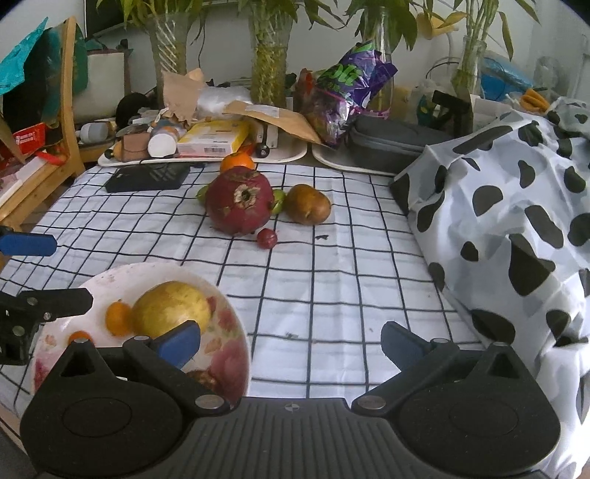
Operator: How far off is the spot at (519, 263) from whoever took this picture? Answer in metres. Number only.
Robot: 0.205
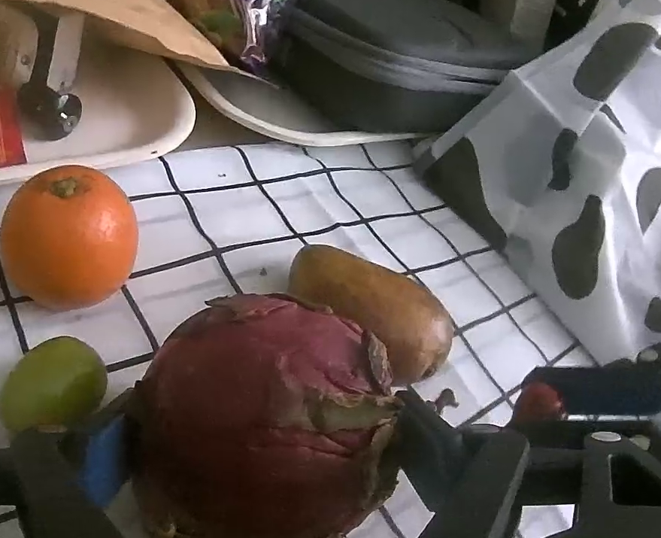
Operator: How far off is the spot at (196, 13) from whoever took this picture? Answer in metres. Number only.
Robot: 0.300
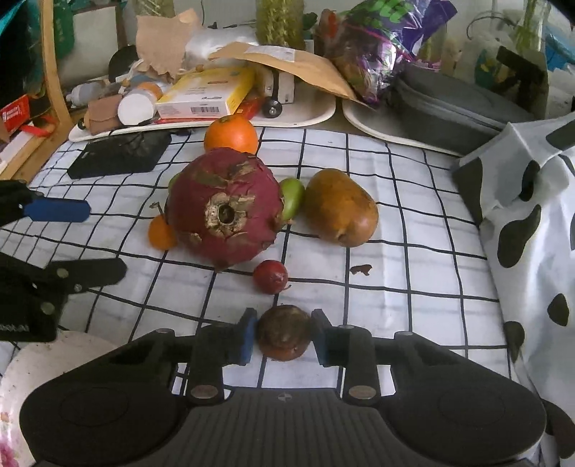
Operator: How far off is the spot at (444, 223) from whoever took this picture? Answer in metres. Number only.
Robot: 0.211
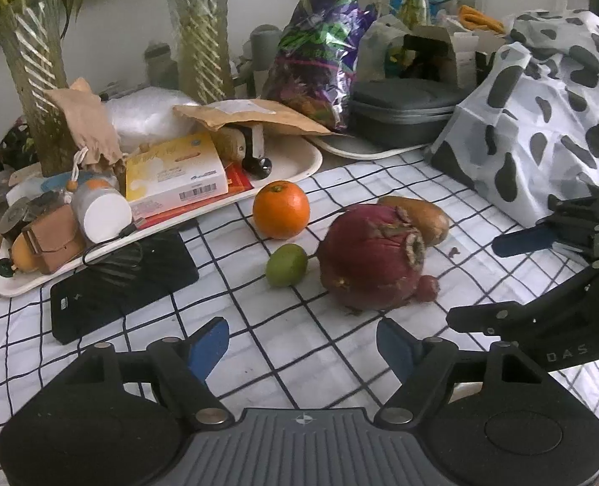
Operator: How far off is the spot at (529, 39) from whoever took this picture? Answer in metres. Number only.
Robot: 0.403
